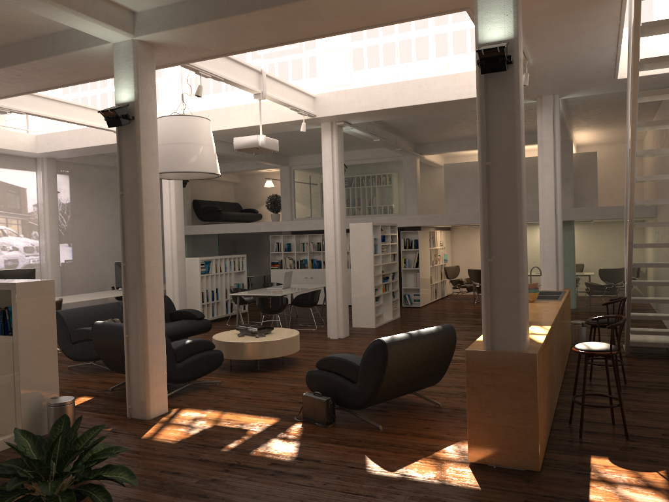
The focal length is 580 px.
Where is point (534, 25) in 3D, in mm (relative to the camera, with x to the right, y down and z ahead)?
(2595, -2916, 7507)

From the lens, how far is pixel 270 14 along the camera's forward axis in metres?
6.87

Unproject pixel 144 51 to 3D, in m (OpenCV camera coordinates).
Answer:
(-2.52, -2.64, 7.69)

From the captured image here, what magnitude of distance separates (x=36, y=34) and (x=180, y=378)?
211 inches

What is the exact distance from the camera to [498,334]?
5.72 metres

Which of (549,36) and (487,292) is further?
(549,36)

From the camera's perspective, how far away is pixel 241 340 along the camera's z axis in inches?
402

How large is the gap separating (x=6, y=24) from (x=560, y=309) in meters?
8.87

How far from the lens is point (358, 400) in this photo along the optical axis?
7.06 m

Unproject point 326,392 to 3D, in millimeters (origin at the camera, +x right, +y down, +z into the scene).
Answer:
(-97, 1825, 7475)

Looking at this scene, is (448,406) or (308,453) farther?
(448,406)

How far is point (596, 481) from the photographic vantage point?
5.37 metres

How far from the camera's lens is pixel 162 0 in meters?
7.16

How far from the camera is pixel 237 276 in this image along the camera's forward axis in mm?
18321

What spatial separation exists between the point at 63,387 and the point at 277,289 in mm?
7222

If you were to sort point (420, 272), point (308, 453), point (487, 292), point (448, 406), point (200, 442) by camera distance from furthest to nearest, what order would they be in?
point (420, 272) > point (448, 406) > point (200, 442) > point (308, 453) > point (487, 292)

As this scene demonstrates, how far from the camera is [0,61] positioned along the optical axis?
860 cm

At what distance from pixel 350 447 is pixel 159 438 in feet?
7.62

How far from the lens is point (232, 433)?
7.04m

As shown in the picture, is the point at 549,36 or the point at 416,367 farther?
the point at 549,36

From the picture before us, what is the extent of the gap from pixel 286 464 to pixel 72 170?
15599 mm

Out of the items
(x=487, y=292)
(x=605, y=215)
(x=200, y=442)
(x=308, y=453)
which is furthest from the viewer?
(x=605, y=215)

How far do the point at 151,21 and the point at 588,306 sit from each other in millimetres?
14060
